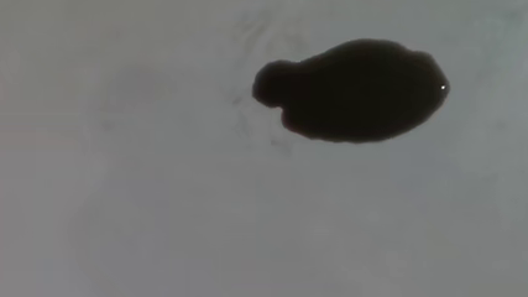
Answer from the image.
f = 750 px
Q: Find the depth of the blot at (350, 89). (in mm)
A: about 310 millimetres
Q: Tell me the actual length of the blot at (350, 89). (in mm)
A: about 66 millimetres
